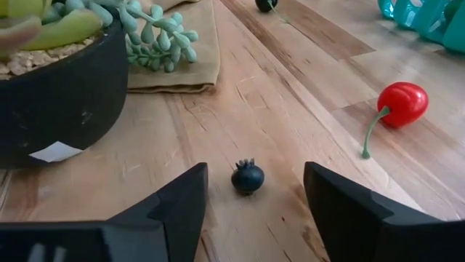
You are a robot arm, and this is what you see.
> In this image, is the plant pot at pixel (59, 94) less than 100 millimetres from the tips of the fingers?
yes
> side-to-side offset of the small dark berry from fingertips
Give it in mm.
left 5 millimetres
